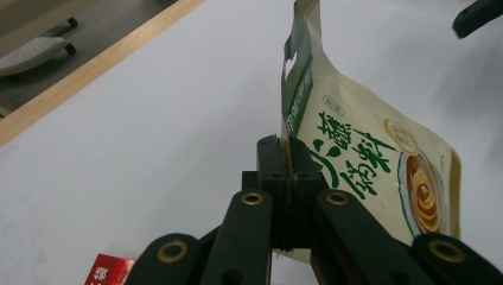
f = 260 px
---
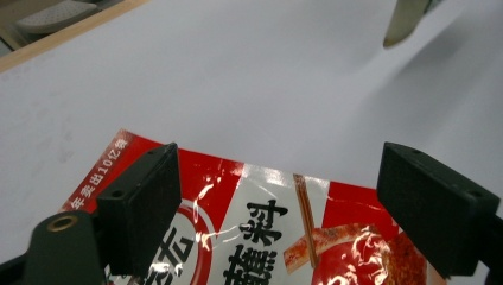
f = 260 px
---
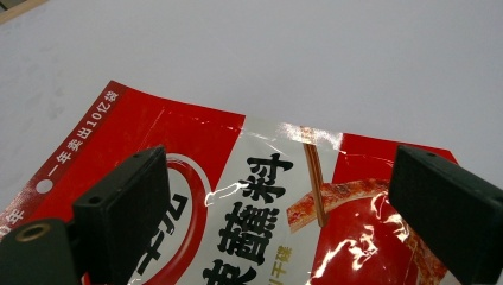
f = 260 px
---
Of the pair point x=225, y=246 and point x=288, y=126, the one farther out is point x=288, y=126.
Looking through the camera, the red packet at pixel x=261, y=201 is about 5.0 in away.
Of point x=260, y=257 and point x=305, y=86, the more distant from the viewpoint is point x=305, y=86.
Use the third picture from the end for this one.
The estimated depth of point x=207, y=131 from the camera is 9.7 in.
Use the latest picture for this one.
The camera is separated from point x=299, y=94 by 6.7 in.
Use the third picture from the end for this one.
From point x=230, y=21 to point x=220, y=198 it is 10.1 in.
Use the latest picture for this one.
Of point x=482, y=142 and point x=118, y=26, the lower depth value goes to point x=482, y=142.
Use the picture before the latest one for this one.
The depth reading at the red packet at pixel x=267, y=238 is 5.7 in.
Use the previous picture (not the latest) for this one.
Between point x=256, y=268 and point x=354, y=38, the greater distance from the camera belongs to point x=354, y=38.
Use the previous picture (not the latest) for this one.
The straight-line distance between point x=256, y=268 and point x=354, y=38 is 9.1 in.
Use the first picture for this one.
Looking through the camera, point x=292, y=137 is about 4.6 in away.
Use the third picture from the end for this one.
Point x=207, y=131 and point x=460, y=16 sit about 8.9 in from each other.
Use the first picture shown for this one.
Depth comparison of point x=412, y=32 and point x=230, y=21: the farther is point x=230, y=21.
